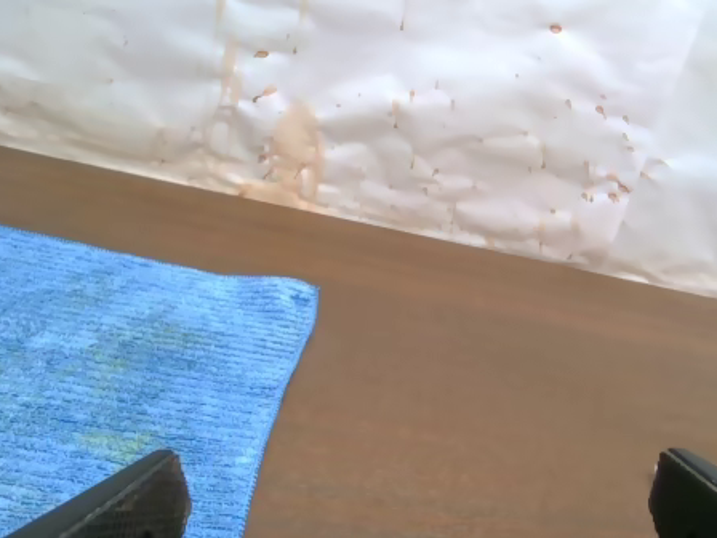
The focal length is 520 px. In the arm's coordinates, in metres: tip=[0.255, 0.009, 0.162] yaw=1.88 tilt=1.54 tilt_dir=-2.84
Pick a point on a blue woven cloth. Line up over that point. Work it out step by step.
Blue woven cloth: pixel (95, 354)
Spot straight below the gripper: below the picture
Gap right in the picture: about -0.182 m
Gap up in the picture: about 0.192 m
Picture right, in the arm's axes = (cos(yaw), sin(yaw)) = (cos(1.88), sin(1.88)) = (-0.304, 0.953)
Picture up, in the arm's axes = (-sin(yaw), cos(yaw)) = (-0.953, -0.304)
Move = gap right * picture right + gap up * picture up = -0.182 * (-0.304, 0.953) + 0.192 * (-0.953, -0.304) = (-0.128, -0.232) m
Goal = tip + move = (0.255, 0.009) + (-0.128, -0.232) = (0.127, -0.223) m
Distance to move = sqrt((-0.128)^2 + (-0.232)^2) = 0.265 m
Lined up already (within 0.02 m)? 0.265 >= 0.02, so no
